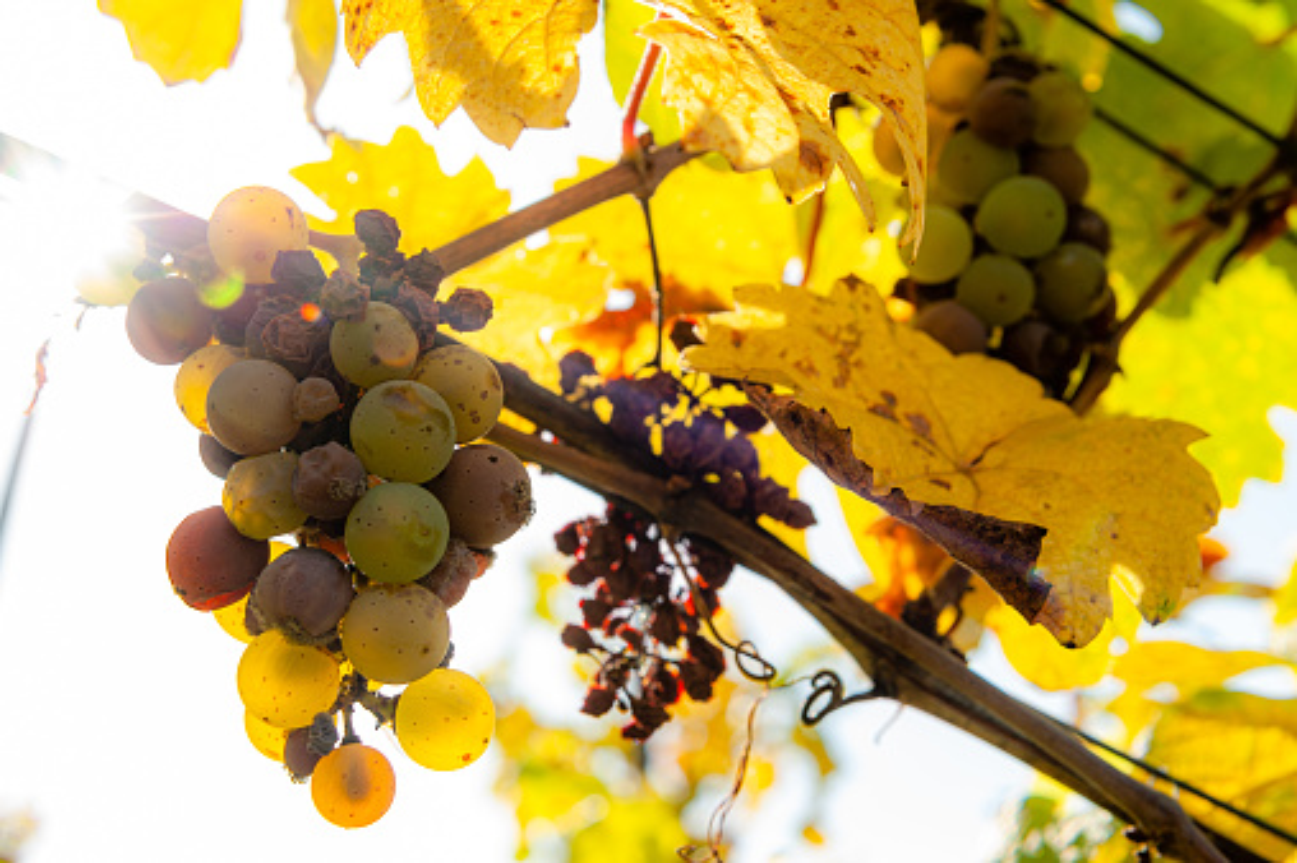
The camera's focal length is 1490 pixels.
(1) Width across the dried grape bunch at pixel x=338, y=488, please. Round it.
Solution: 5 centimetres.
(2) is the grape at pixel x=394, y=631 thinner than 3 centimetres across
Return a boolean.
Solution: True
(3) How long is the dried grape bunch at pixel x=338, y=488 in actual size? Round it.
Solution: 9 centimetres.
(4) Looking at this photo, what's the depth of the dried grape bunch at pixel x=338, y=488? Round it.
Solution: 20 centimetres.
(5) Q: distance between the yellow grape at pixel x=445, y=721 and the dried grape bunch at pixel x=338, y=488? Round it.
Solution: 4 centimetres.
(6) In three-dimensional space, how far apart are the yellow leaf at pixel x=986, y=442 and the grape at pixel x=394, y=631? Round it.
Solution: 13 centimetres.
